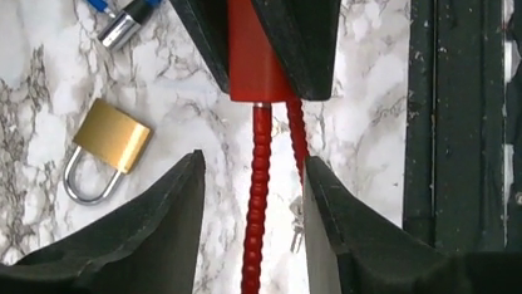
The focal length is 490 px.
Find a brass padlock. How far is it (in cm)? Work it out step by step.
Location: (113, 137)
Edge pixels: (76, 202), (125, 114)
Span in the image = sqrt((125 - 76)^2 + (202 - 114)^2) = 101 px
Real span ≈ 10.4 cm
Depth = focal length * real span / span in the image = 490 * 10.4 / 101 = 50.5 cm
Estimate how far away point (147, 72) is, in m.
0.498
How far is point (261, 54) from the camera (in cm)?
13.3
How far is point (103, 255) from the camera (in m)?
0.076
